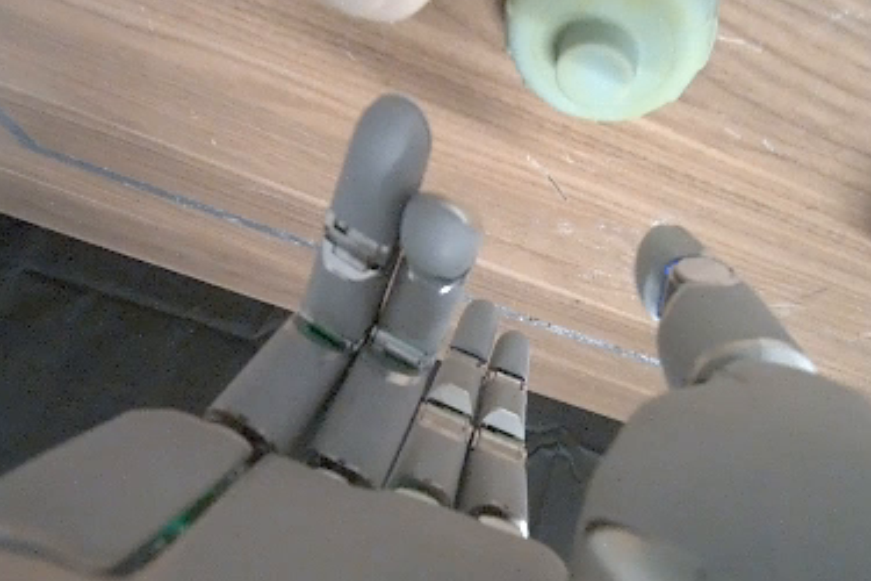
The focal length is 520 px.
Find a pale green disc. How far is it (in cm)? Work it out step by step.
Pixel: (609, 17)
Opposite edges: (507, 26), (716, 26)
Size in the image = 716 − 507 = 209 px
Actual size ≈ 6.1 cm
Depth = focal length × actual size ÷ size in the image = 520 × 6.1 ÷ 209 = 15.2 cm
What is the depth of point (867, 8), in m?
0.146
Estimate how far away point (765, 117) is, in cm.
19.0
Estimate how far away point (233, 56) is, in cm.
24.2
